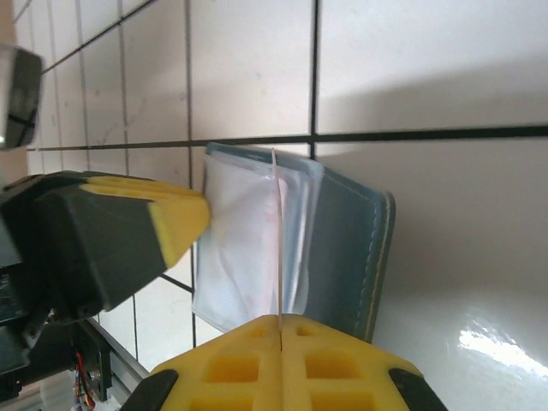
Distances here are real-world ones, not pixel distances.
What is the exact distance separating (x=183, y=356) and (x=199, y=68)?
179mm

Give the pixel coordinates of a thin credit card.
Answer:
(280, 257)

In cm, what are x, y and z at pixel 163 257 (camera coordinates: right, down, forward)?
(-5.4, 2.3, 16.4)

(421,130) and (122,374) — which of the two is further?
(122,374)

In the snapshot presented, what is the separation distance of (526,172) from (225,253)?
0.14 metres

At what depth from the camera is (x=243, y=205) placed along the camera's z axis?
6.66 inches

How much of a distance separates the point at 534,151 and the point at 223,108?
0.15 meters

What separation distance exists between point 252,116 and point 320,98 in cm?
4.4

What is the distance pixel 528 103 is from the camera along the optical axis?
96 millimetres

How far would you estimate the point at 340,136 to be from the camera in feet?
0.46

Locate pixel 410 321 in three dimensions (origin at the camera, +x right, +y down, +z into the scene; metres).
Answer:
(0.051, 0.042, 0.126)

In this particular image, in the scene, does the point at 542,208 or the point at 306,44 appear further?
the point at 306,44

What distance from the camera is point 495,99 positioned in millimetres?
101

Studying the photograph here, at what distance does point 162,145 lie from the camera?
0.803 feet

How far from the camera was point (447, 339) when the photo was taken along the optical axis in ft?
0.39

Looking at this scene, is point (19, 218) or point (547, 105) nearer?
point (547, 105)

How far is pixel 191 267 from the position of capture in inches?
9.18

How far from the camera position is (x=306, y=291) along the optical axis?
0.15 meters
